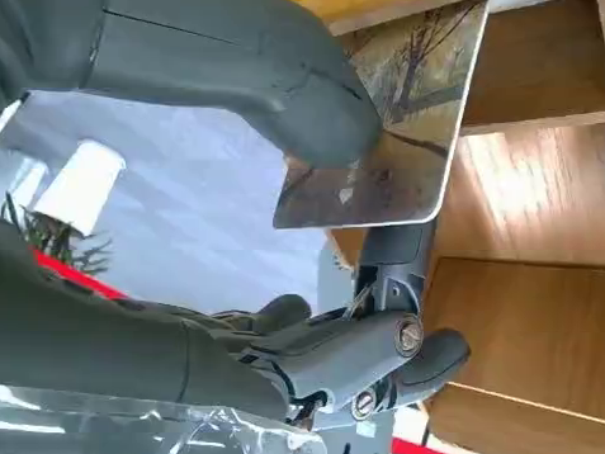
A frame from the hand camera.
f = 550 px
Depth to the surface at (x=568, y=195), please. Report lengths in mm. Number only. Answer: 171
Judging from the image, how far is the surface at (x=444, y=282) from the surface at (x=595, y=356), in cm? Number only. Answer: 7
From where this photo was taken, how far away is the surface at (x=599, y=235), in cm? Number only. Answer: 17
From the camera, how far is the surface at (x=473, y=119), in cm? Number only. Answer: 12
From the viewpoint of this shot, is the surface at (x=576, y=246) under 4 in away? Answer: no
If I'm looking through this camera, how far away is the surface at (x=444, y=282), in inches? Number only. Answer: 9
